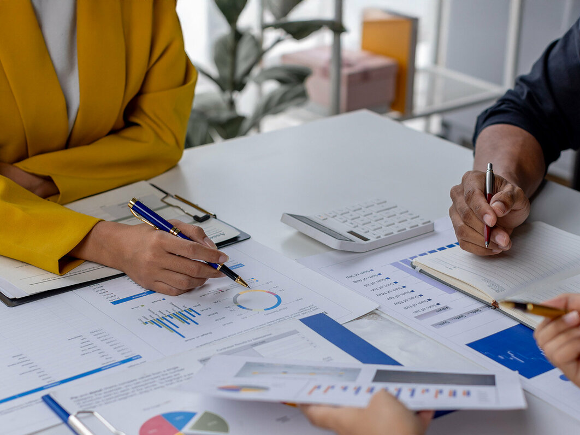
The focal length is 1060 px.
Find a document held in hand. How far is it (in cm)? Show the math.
Position in the image: (353, 383)
Opposite edges: (185, 383), (521, 391)
Apparent size = √((521 - 185)² + (391 - 383)²) = 336 px
True size ≈ 28.1 cm
Distance = focal length × true size / apparent size = 1060 × 28.1 / 336 = 88.6 cm
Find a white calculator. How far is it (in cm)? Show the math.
Position in the image: (361, 225)
Opposite edges: (283, 222), (432, 224)
Apparent size = √((432 - 283)² + (224 - 222)²) = 149 px
True size ≈ 17.1 cm
Distance = focal length × true size / apparent size = 1060 × 17.1 / 149 = 121.7 cm
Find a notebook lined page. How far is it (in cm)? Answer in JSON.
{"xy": [522, 259], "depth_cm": 113.5}
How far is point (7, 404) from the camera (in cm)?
91.1
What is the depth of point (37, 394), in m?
0.923
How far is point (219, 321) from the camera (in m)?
1.028
